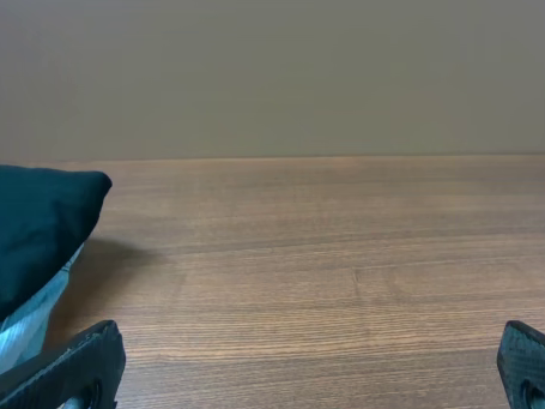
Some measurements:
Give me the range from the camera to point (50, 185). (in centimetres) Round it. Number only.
35

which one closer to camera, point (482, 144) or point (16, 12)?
point (16, 12)

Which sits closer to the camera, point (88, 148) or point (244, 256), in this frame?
point (244, 256)

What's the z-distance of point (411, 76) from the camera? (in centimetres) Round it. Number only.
55

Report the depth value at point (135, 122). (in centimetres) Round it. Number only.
60

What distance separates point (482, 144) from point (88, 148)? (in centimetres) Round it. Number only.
62

